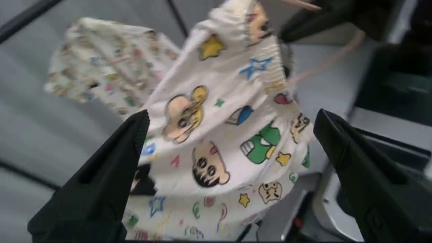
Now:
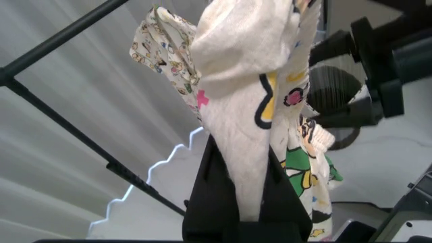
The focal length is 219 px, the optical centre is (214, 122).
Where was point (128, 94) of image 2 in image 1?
[68, 118]
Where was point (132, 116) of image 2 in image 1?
[77, 140]
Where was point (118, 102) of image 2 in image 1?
[58, 128]
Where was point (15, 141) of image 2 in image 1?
out of view
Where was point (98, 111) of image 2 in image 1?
[34, 141]
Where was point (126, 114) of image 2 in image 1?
[70, 139]
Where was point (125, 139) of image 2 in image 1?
[73, 167]
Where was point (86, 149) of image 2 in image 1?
[26, 188]
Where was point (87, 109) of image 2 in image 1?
[20, 141]
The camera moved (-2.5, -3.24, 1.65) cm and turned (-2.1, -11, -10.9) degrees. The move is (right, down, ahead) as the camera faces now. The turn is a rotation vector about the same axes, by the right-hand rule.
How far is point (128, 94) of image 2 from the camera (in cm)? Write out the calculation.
Same point in image 1: (68, 118)
Lens distortion: small
Corrected for the turn = (68, 118) rotated by (2.1, 11, 10.9) degrees = (126, 90)
Parallax in y = 90 - 94 = -4 px, too small to triangulate
Estimated depth ≈ 125.4 cm
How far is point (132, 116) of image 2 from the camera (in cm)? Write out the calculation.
Same point in image 1: (77, 140)
Lens distortion: small
Corrected for the turn = (77, 140) rotated by (2.1, 11, 10.9) degrees = (130, 111)
Parallax in y = 111 - 116 = -5 px, too small to triangulate
Estimated depth ≈ 132.9 cm
